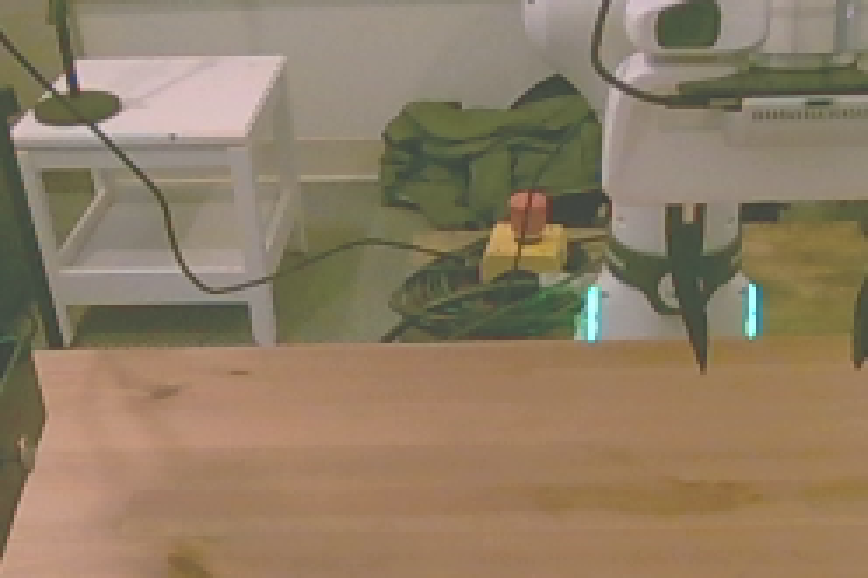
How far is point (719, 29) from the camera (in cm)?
65.1
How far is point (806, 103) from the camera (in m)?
0.68
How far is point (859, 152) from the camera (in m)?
0.69
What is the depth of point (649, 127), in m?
0.69
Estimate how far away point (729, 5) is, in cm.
64.5
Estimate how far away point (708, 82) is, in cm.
66.9
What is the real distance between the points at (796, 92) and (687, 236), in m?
0.09
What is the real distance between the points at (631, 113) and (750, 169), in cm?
6.9
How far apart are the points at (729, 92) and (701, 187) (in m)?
0.05
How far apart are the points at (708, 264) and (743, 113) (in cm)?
8.2
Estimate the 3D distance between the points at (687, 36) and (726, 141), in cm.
6.1
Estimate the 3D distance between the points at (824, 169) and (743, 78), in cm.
6.4
